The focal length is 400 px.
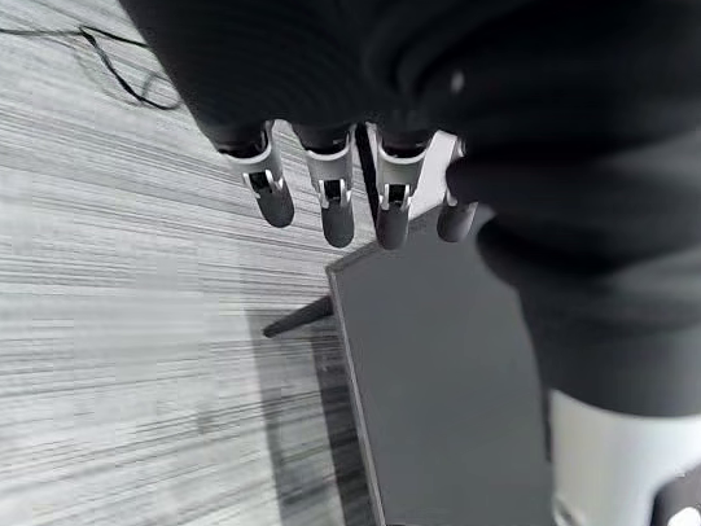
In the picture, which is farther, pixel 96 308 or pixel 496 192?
pixel 96 308

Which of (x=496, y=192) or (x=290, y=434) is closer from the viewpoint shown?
(x=496, y=192)

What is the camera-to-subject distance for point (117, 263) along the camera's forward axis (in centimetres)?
63.7

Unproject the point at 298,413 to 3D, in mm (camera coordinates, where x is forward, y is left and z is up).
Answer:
(752, 99, -288)

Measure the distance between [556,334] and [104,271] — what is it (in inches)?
26.78

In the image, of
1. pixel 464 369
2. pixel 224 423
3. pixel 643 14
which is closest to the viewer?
pixel 643 14

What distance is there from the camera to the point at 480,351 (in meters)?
0.44

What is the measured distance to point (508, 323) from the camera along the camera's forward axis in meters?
0.42

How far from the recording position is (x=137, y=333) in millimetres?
617

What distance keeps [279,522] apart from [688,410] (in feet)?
2.46

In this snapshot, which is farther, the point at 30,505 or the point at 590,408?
the point at 30,505

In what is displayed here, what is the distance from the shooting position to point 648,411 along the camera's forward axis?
0.06m

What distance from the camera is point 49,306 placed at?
55.9 centimetres

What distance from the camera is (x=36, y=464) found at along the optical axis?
1.596ft

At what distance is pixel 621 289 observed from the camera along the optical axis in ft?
0.18

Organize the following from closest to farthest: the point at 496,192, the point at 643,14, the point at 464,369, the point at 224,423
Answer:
the point at 643,14 < the point at 496,192 < the point at 464,369 < the point at 224,423

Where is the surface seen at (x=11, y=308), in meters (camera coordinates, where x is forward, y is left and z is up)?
(0.531, 0.426, -0.060)

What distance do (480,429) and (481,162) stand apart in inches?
17.32

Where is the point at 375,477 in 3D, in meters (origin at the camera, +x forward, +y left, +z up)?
(0.530, -0.033, -0.294)

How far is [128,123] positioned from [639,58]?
0.83 m

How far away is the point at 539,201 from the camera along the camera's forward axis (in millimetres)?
57

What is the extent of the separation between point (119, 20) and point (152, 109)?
0.579 feet

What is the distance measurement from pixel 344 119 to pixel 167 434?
64.2 cm
